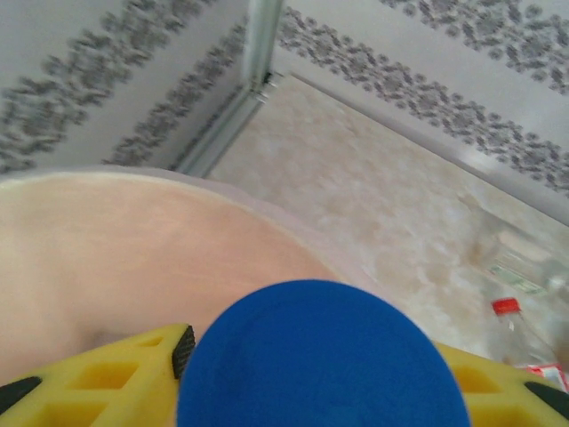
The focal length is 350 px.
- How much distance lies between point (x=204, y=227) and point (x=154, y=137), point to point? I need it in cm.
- ~30.6 cm
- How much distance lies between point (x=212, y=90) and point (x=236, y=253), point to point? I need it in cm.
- ~40.6 cm
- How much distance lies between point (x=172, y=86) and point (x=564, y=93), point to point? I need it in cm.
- ~48.3 cm
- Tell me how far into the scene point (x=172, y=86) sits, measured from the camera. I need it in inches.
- Looks like 16.3 in.
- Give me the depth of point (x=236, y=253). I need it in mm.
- Depth: 185 mm.
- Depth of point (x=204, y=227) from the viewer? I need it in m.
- About 0.175 m.
